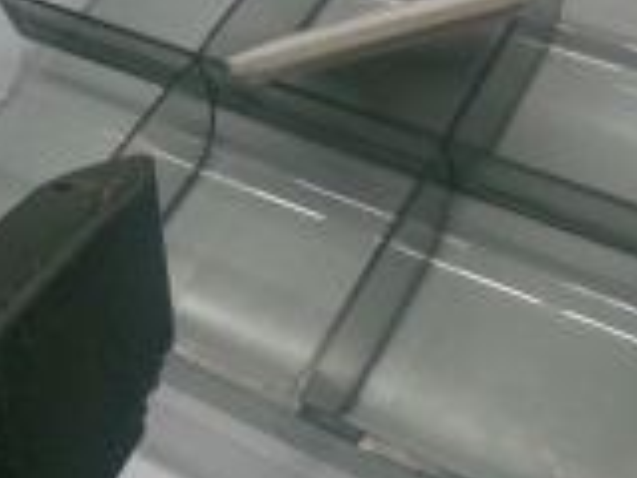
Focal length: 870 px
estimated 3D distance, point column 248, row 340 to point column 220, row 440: 20 mm.
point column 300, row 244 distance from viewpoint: 188 mm.
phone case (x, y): Not in the image.
